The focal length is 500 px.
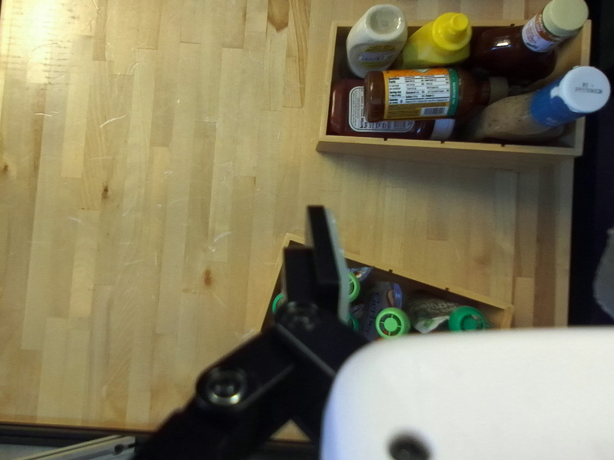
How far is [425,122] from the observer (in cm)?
56.0

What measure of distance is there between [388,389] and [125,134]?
61.8cm

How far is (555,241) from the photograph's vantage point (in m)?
0.660

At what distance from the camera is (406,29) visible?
1.845 feet

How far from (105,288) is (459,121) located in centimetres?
47.5

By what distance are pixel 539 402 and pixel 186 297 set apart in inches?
22.99

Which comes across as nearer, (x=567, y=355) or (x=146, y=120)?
(x=567, y=355)

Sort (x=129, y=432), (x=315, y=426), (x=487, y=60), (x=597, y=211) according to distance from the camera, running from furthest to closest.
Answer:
(x=597, y=211)
(x=129, y=432)
(x=487, y=60)
(x=315, y=426)

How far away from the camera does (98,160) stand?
624 millimetres

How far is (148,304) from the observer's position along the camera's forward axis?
0.623m

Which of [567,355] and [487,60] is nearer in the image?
[567,355]

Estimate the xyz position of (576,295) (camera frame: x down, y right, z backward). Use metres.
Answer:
(0.100, 0.411, -0.794)

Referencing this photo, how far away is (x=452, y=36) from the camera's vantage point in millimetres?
507

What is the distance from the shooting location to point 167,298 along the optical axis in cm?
62.5

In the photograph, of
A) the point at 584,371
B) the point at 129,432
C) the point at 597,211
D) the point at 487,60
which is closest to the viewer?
the point at 584,371

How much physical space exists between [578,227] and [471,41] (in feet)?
1.553

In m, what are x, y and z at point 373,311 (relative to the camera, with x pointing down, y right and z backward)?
(0.082, 0.067, -0.511)

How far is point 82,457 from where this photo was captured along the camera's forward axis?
1.796ft

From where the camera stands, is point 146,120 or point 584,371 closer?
point 584,371

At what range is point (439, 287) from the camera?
21.93 inches

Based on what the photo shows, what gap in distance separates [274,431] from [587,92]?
44.5cm

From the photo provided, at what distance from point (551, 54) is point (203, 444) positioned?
1.810 ft

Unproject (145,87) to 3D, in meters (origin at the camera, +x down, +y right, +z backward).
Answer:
(-0.187, -0.212, -0.631)
